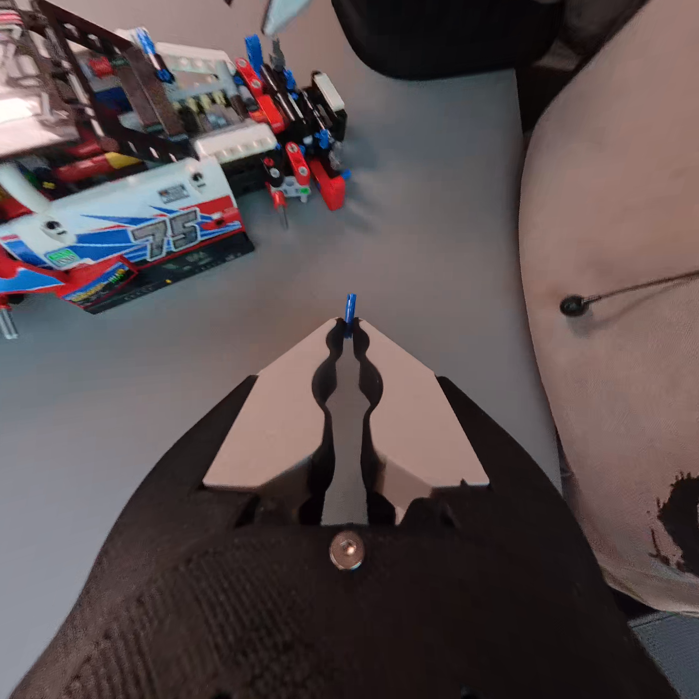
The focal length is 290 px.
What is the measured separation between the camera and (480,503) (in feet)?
0.201

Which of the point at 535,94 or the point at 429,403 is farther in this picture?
the point at 535,94

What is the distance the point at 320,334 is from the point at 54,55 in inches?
6.20

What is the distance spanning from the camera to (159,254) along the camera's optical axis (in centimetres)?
16.2

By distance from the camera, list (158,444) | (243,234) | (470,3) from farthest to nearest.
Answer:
1. (470,3)
2. (243,234)
3. (158,444)

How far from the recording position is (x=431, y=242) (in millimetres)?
205

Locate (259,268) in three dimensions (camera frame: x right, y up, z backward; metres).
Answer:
(-0.056, 0.051, -0.184)

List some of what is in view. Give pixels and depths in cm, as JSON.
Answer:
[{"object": "grey table", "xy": [416, 226], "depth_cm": 20.5}, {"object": "lego car", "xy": [132, 226], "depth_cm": 14.0}, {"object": "small blue pin", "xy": [350, 307], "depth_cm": 15.4}]

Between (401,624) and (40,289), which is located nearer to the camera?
(401,624)

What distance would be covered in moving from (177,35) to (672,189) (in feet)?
1.021

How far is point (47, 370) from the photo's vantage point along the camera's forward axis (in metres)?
0.156

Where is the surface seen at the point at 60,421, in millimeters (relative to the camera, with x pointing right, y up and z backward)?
(-150, -37, -152)

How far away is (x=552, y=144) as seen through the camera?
7.32 inches

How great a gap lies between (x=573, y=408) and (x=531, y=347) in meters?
0.046

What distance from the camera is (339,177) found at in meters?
0.176

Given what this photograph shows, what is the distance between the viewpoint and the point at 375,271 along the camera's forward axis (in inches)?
7.65

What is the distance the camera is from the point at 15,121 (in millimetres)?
107

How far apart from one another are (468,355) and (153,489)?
0.586 feet
